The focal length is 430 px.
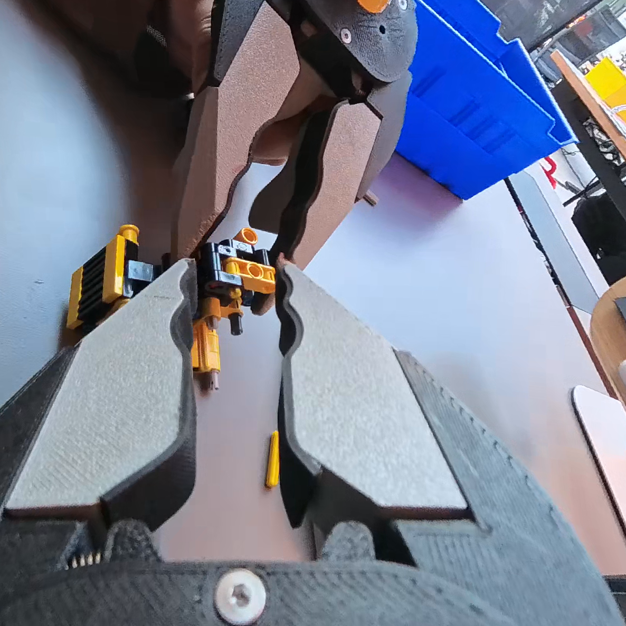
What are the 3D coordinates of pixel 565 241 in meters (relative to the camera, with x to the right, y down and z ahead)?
(0.326, -0.099, 0.645)

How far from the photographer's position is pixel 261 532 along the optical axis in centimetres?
17.0

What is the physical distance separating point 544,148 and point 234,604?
18.26 inches

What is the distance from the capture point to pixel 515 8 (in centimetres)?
140.6

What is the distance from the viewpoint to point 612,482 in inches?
14.75

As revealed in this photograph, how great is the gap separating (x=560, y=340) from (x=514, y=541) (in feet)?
1.466

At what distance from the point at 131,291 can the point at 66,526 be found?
9.2 centimetres

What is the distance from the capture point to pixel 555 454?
1.149 ft

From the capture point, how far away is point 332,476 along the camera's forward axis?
70mm

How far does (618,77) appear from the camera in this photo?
2.095 metres

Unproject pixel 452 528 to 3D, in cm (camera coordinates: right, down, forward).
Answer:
(1.9, 3.1, 6.7)

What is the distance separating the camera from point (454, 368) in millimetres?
319

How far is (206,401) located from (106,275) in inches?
2.81

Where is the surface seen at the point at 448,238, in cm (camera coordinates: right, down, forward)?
(11.6, -6.9, 41.8)

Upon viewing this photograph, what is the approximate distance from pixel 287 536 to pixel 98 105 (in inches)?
9.28

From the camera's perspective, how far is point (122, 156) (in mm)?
210

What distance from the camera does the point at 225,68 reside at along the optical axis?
143 millimetres
